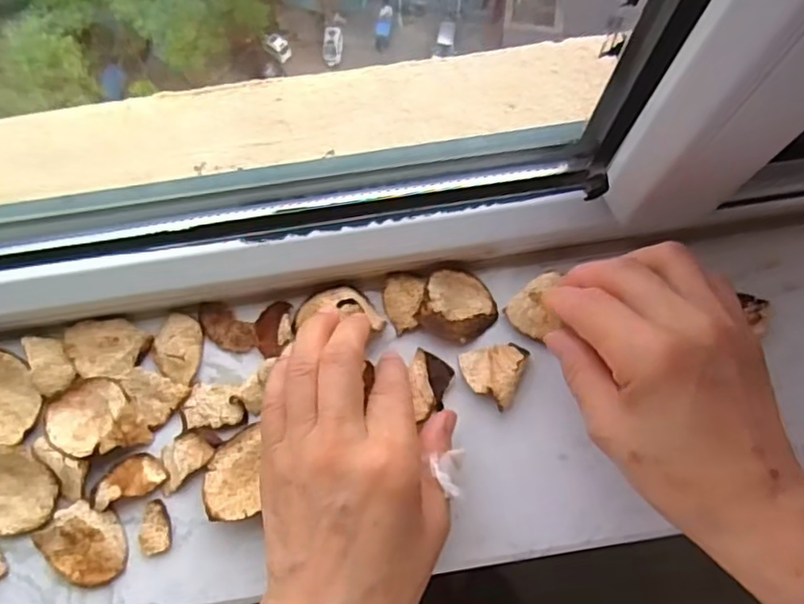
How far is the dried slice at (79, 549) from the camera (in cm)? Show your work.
Opposite edges: (58, 510), (112, 580)
Physical span: about 4.4 cm
Span in pixels = sqrt((112 - 58)^2 + (580 - 510)^2) = 88 px
Focal length: about 630 px
Depth = focal length * physical span / span in pixels = 630 * 4.4 / 88 = 31.5 cm
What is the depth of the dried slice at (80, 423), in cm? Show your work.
Opposite edges: (109, 379), (56, 448)
Physical span: about 4.5 cm
Span in pixels = sqrt((109 - 56)^2 + (448 - 379)^2) = 87 px
Depth = focal length * physical span / span in pixels = 630 * 4.5 / 87 = 32.6 cm
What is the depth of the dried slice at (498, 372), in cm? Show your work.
Opposite edges: (458, 357), (529, 357)
Physical span: about 3.8 cm
Span in pixels = 529 - 458 = 71 px
Depth = focal length * physical span / span in pixels = 630 * 3.8 / 71 = 33.7 cm
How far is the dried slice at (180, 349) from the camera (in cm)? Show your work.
Opposite edges: (178, 313), (178, 383)
Physical span: about 3.8 cm
Span in pixels = 383 - 313 = 70 px
Depth = focal length * physical span / span in pixels = 630 * 3.8 / 70 = 34.2 cm
